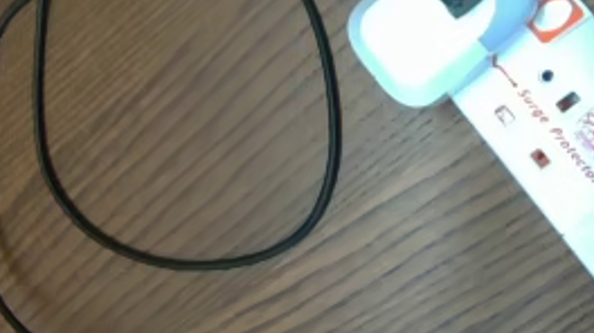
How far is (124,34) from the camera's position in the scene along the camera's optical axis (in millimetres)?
385

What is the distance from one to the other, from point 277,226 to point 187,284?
5.9 centimetres

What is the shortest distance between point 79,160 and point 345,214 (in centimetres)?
15.1

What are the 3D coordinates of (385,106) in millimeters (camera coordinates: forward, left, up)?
(342, -41, 28)

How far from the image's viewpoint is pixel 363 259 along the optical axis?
0.349m

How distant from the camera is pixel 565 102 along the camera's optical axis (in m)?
0.291

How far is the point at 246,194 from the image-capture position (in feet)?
1.204

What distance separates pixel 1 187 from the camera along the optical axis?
41.6 cm

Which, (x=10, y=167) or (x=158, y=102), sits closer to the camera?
(x=158, y=102)

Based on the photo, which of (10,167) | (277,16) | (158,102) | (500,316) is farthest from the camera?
(10,167)

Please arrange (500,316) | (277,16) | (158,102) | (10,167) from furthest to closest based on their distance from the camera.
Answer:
(10,167) → (158,102) → (277,16) → (500,316)

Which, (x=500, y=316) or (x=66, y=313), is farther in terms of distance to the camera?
(x=66, y=313)

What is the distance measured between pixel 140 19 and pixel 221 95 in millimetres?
63

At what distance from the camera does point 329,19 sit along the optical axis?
0.349 metres

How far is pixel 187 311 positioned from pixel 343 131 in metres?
0.124

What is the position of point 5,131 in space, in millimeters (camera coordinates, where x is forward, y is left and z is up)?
(413, 167, 20)

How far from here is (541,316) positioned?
32.5 cm

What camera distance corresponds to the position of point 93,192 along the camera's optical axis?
396 mm

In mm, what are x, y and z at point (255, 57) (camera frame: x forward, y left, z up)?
(362, 21, 55)

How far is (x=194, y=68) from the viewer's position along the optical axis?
37.3 centimetres

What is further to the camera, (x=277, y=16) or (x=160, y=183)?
(x=160, y=183)

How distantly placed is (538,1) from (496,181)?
8.1 cm

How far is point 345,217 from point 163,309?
111 millimetres
